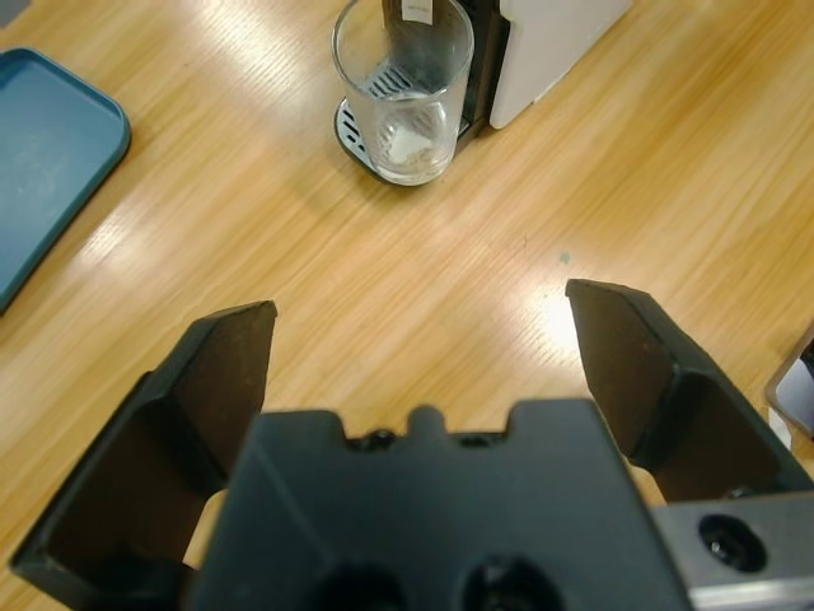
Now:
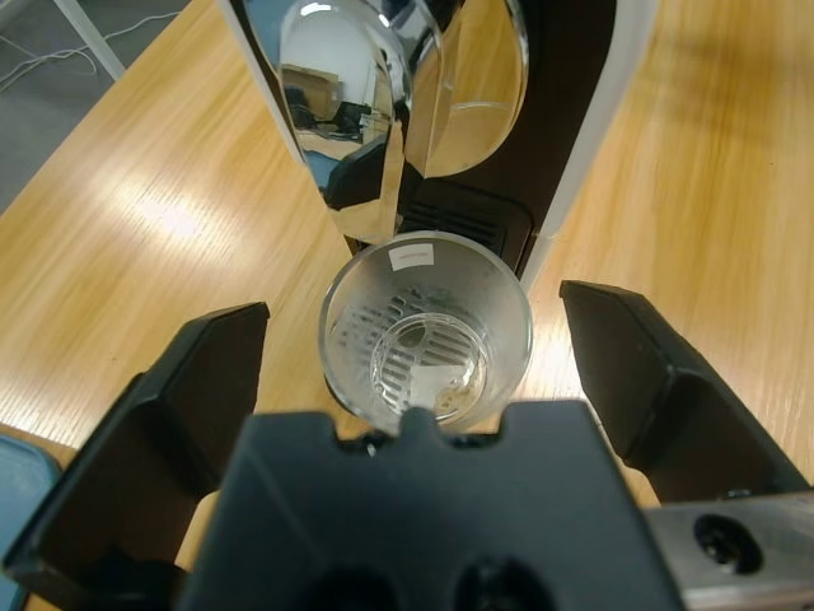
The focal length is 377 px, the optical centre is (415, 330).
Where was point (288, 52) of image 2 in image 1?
out of view
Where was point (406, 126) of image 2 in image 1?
out of view
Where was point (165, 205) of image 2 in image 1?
out of view
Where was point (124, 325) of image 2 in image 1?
[198, 42]
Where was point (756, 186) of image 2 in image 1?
[732, 111]
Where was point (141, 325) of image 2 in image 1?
[212, 46]
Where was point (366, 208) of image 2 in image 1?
out of view
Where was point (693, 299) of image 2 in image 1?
[630, 173]
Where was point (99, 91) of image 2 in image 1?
out of view
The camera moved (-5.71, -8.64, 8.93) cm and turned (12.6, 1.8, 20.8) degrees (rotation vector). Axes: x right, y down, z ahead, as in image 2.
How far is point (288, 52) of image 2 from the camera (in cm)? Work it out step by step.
Match in image 1: out of view, so can't triangulate
Estimated depth ≈ 7.3 cm
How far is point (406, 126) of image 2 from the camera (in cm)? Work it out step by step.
Match in image 1: out of view, so can't triangulate
Estimated depth ≈ 8.0 cm
